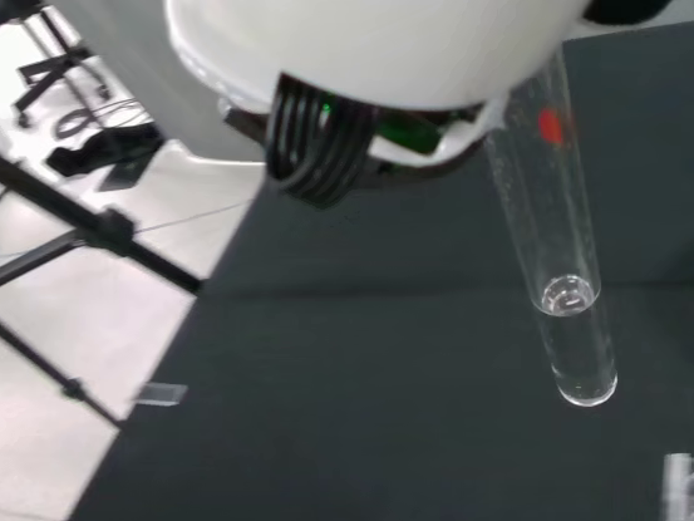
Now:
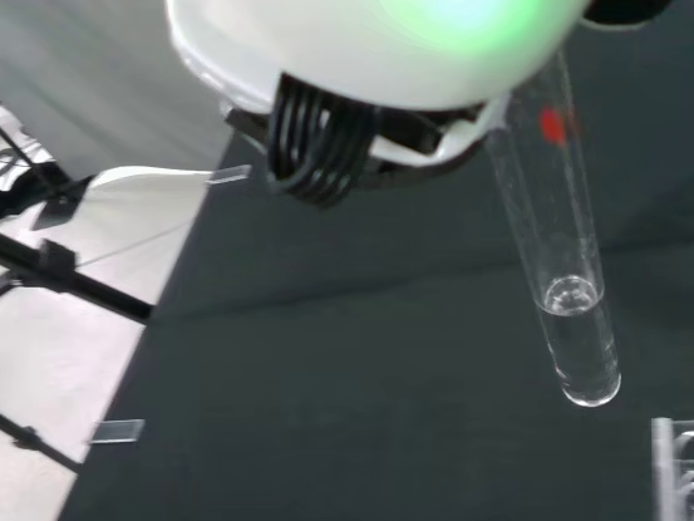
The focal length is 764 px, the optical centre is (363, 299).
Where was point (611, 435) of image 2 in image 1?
[631, 461]
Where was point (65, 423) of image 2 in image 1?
[112, 380]
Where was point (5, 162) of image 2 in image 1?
[78, 122]
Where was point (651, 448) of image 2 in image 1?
[664, 482]
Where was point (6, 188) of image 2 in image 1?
[77, 148]
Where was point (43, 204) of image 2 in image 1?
[111, 166]
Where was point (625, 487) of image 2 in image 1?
[637, 514]
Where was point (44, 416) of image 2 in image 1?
[93, 370]
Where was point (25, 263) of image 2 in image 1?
[88, 225]
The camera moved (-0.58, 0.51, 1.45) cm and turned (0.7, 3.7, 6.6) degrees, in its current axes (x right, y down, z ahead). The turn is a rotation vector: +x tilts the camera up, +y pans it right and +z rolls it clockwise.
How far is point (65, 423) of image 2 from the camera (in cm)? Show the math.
Same point in image 1: (112, 380)
Lens distortion: small
With the camera's turn undone = (112, 380) rotated by (-0.7, -3.7, -6.6) degrees = (68, 423)
Disparity in x = 68 - 65 = 3 px, too small to triangulate
Estimated depth ~ 181.1 cm
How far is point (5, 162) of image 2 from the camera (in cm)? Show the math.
Same point in image 1: (78, 122)
Lens distortion: small
With the camera's turn undone = (78, 122) rotated by (-0.7, -3.7, -6.6) degrees = (3, 165)
Disparity in y = 165 - 162 = 3 px, too small to triangulate
Estimated depth ~ 289.4 cm
